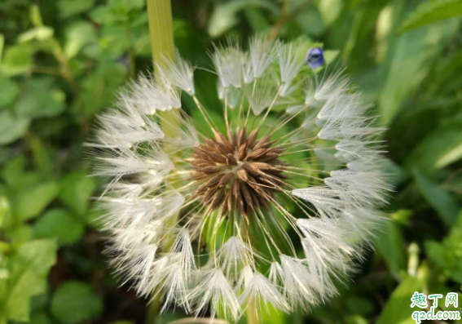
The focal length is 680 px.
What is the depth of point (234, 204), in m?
0.094
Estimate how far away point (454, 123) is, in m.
0.130
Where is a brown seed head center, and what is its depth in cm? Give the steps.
Position in the image: (238, 171)
Opposite edges: (192, 178), (284, 165)
Span in pixels = sqrt((284 - 192)**2 + (178 - 165)**2) = 93 px
Physical span ~ 1.3 cm
Depth = focal length * physical span / span in pixels = 680 * 1.3 / 93 = 9.5 cm
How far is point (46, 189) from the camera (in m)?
0.119
